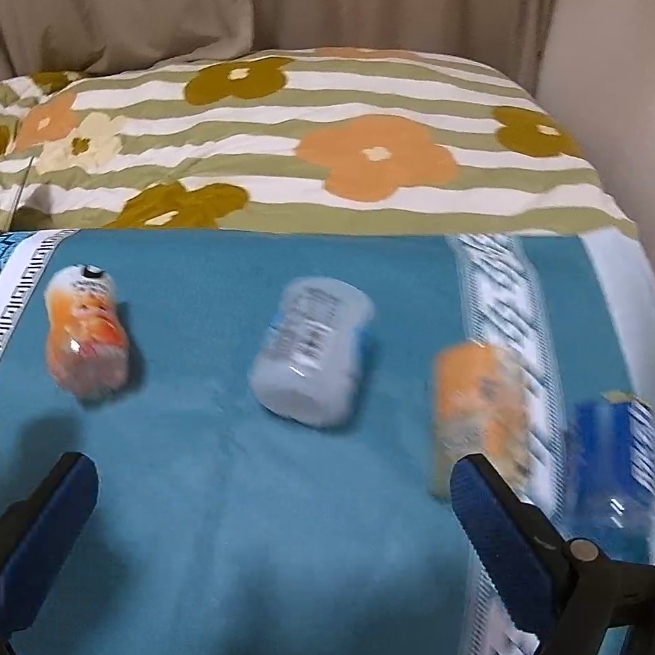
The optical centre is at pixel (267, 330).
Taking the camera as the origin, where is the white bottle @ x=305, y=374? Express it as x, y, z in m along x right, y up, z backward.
(0.018, -0.019, -0.227)
